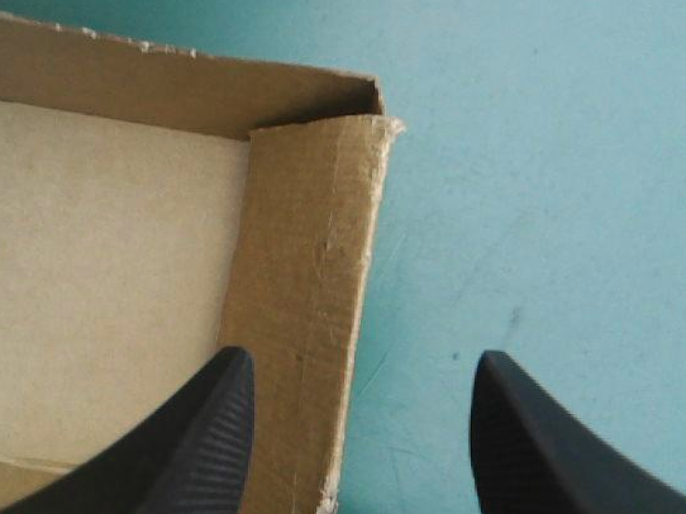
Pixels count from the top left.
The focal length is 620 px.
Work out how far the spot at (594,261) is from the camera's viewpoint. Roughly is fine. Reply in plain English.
33 cm, roughly.
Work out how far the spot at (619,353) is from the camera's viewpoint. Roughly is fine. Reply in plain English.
33 cm, roughly.
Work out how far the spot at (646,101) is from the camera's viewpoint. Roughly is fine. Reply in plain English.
34 cm, roughly.
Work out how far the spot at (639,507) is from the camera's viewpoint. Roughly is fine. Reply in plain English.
7 cm, roughly.
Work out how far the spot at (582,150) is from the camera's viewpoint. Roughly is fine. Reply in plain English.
33 cm, roughly.
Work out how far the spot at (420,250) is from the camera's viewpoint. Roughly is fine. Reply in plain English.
33 cm, roughly.
